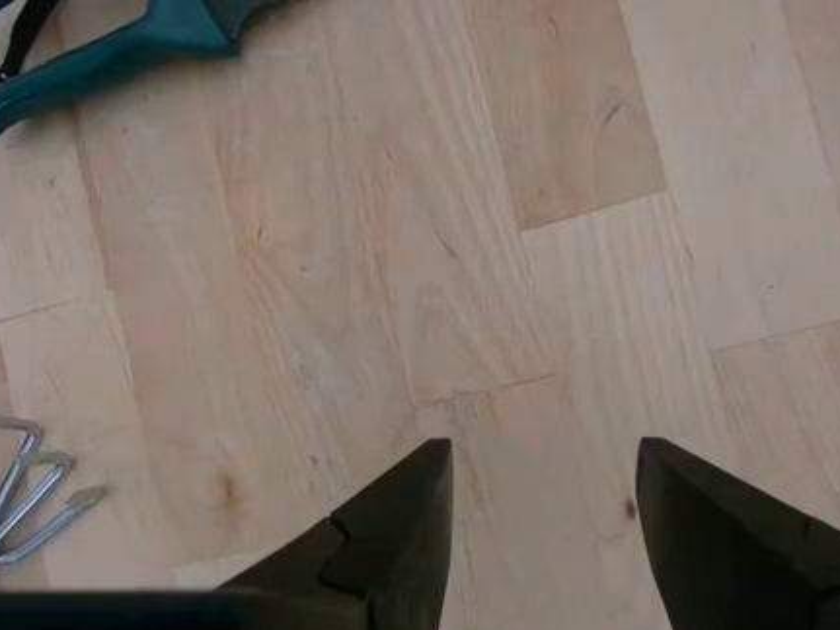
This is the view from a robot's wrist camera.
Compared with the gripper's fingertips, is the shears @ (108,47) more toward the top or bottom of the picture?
top

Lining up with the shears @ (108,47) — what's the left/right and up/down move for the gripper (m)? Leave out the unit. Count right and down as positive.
[-0.137, -0.079]

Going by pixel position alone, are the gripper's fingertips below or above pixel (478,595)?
above

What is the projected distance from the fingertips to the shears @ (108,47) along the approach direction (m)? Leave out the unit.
0.138

